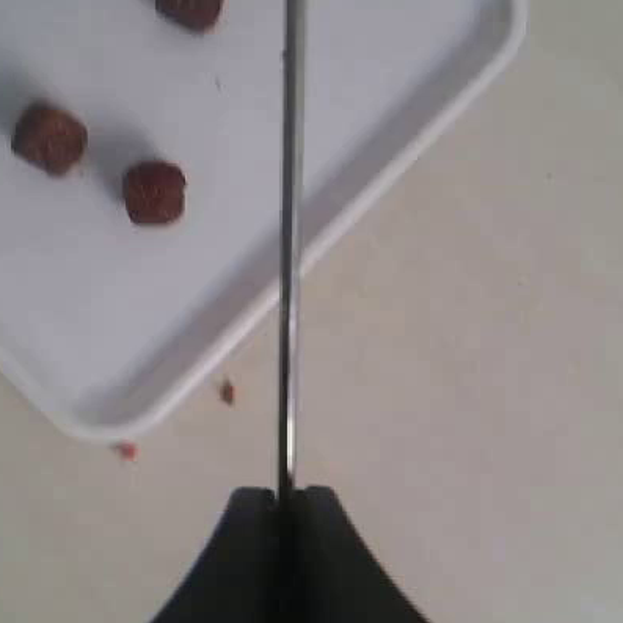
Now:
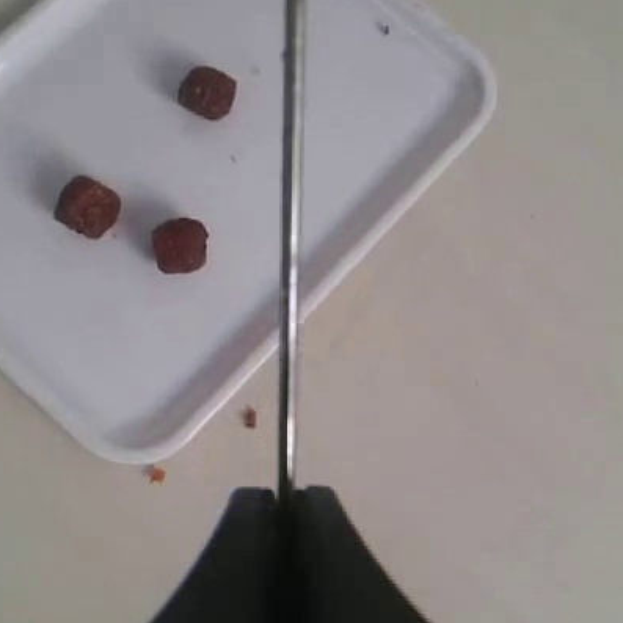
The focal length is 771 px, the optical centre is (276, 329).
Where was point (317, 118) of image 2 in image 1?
[322, 40]
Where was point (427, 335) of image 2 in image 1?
[429, 305]
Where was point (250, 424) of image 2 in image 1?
[227, 399]
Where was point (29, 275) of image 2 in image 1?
out of view
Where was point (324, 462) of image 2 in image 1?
[304, 439]
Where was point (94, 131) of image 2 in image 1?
[59, 44]
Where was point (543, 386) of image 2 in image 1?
[551, 368]
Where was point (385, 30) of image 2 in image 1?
out of view
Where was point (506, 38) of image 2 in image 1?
out of view
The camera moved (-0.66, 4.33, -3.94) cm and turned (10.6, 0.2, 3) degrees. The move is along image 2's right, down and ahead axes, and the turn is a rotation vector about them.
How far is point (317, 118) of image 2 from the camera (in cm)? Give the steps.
In image 1: (322, 40)
Lens distortion: small
With the camera's turn undone = (322, 40) rotated by (-10.6, -0.2, -3) degrees = (306, 192)
Parallax in y = 192 - 118 = 74 px
Pixels from centre = 192 - 329 = -137 px
Depth = (focal length × move down - pixels from centre × move ahead) / parallax = (771 × 4.33 - (-137) × (-3.94)) / 74 = (3338.43 - 539.78) / 74 = 2798.65 / 74 = 37.8 cm
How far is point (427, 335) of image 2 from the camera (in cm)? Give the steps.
In image 1: (429, 305)
Lens distortion: small
With the camera's turn undone = (429, 305) rotated by (-10.6, -0.2, -3) degrees = (430, 440)
Parallax in y = 440 - 335 = 105 px
Pixels from centre = 440 - 329 = 111 px
Depth = (focal length × move down - pixels from centre × move ahead) / parallax = (771 × 4.33 - 111 × (-3.94)) / 105 = (3338.43 - (-437.34)) / 105 = 3775.77 / 105 = 36.0 cm
